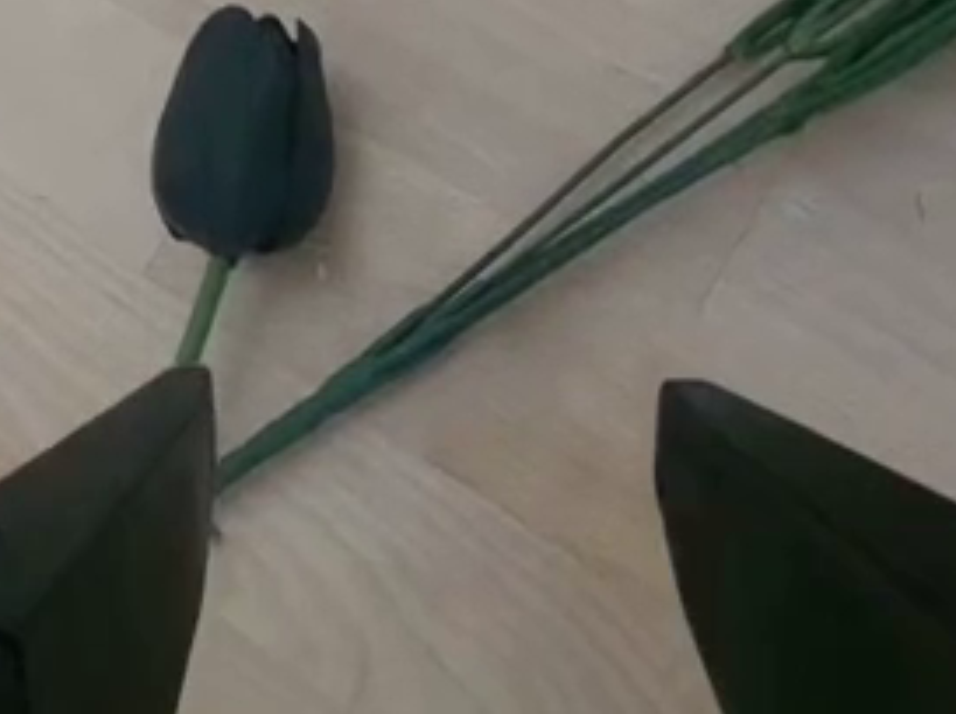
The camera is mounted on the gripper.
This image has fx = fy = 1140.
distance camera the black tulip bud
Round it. 20 cm
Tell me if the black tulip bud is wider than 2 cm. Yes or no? Yes
